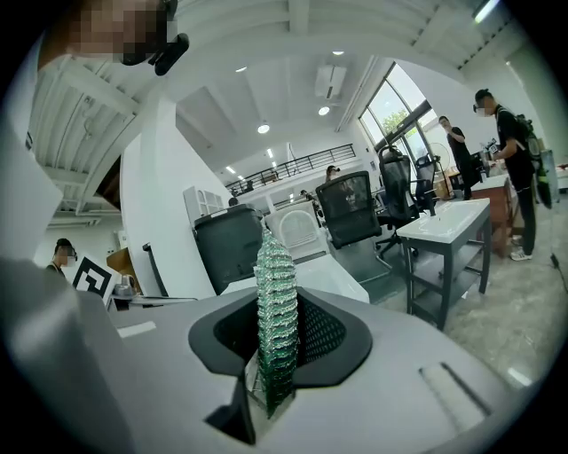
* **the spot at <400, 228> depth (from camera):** 749 millimeters.
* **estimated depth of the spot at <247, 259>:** 981 millimeters.
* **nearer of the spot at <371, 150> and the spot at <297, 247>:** The spot at <297, 247>.
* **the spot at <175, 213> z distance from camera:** 764 millimeters.
